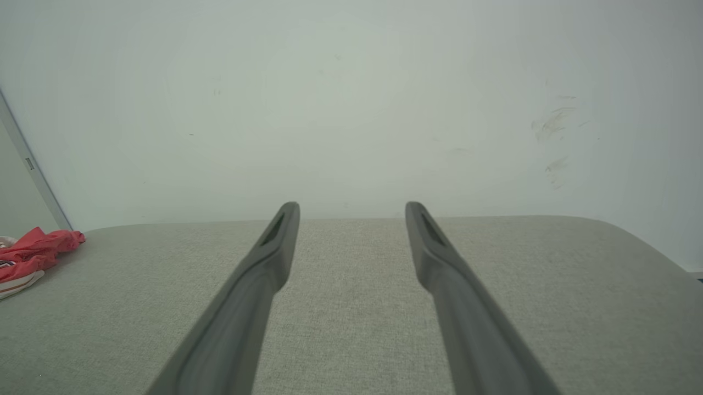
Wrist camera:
farthest of the point at x=558, y=23 and the point at x=255, y=141: point at x=255, y=141
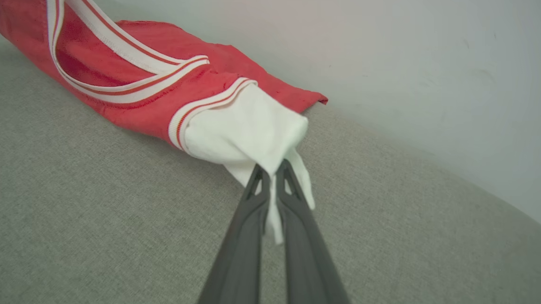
farthest of the point at x=502, y=16 and the point at x=359, y=249: point at x=502, y=16
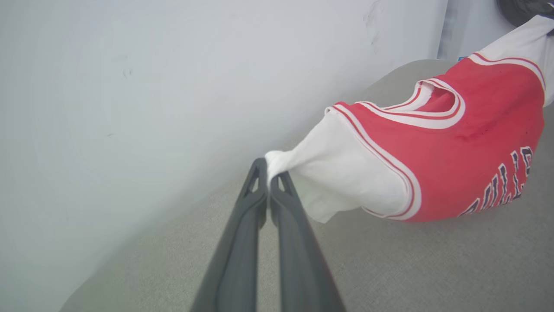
farthest of the point at x=131, y=47 and the point at x=59, y=267: point at x=59, y=267
